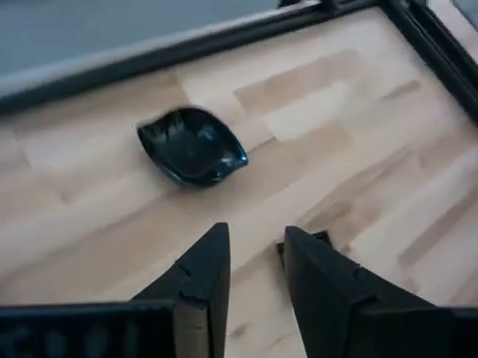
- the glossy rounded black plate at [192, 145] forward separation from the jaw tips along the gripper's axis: 22.3 cm.
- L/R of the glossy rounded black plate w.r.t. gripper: Left.
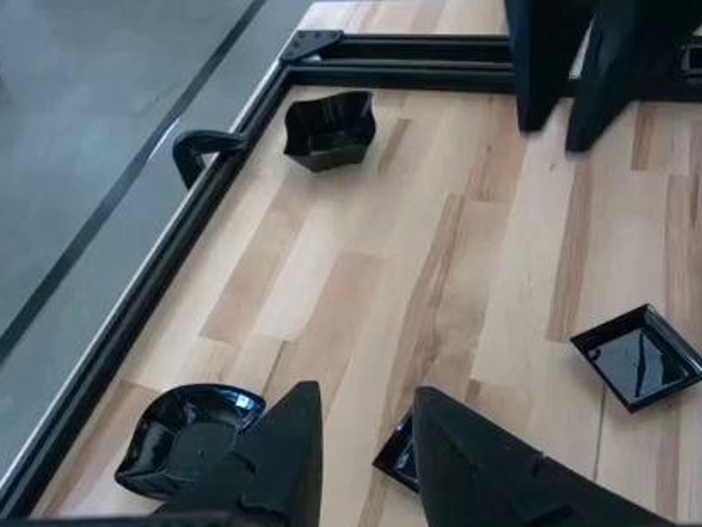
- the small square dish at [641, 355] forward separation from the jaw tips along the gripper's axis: 23.8 cm.
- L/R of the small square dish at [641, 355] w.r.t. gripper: Right.
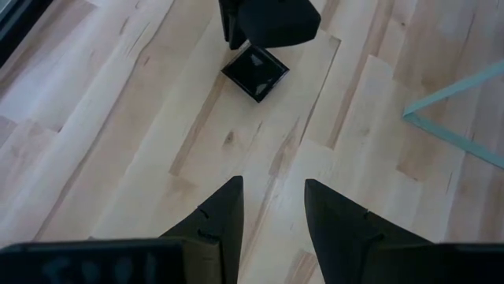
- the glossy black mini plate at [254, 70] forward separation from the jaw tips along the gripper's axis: 24.2 cm.
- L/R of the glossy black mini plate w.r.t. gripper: Left.
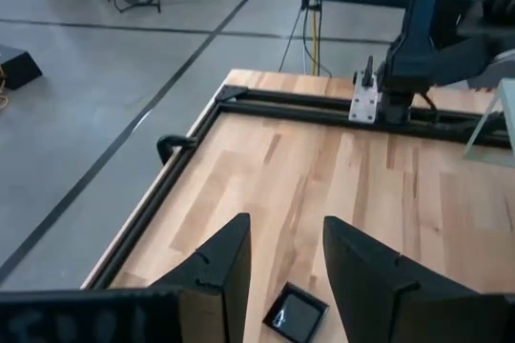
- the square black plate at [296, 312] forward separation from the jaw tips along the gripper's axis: 21.0 cm.
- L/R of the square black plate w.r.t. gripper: Right.
